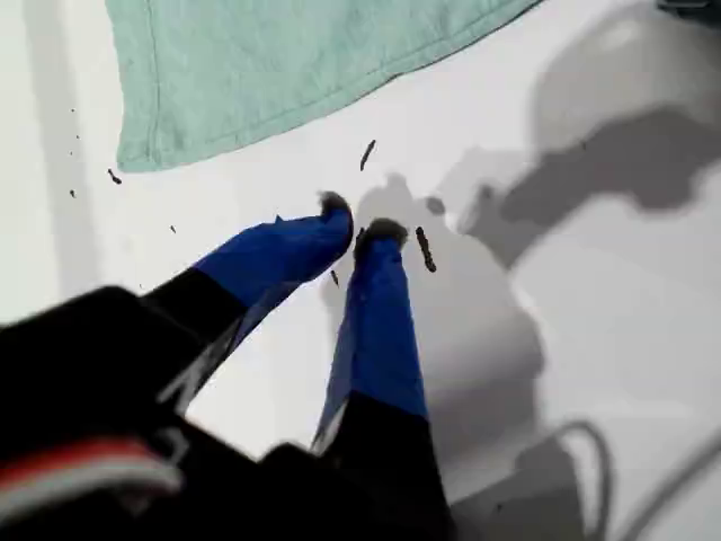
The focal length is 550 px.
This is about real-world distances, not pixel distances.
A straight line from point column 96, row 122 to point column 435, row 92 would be 16.3 centimetres long.
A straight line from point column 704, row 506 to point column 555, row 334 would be 6.4 centimetres long.
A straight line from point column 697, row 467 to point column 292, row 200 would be 15.9 centimetres long.
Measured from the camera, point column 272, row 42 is 20.6 centimetres away.
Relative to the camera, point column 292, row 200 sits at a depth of 21.3 centimetres.
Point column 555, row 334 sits 17.5 centimetres from the camera.
